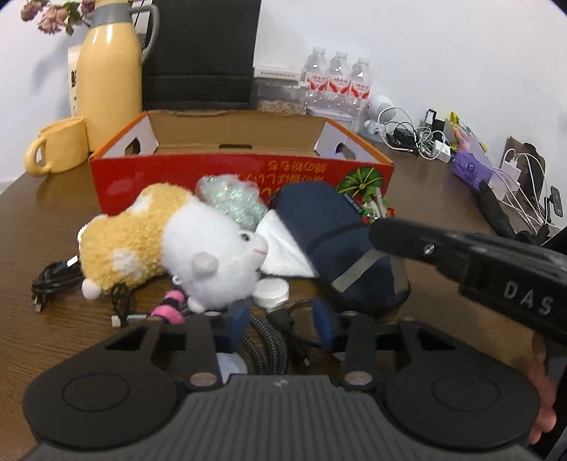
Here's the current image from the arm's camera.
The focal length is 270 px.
[request] Need to know the nearer one: the yellow thermos @ <106, 71> or the red cardboard box @ <236, 164>.
[reply] red cardboard box
[request] Need to know the nearer one: the tan-and-white plush hamster @ <170, 245> or the navy pouch @ <337, 241>.
[reply] tan-and-white plush hamster
[request] Need to know the nearer one: the point at <282, 215> or the small white round jar @ <271, 291>.
[reply] small white round jar @ <271, 291>
[request] Need to know the nearer one: the point at <378, 148> or the white packet @ <284, 248>.
[reply] white packet @ <284, 248>
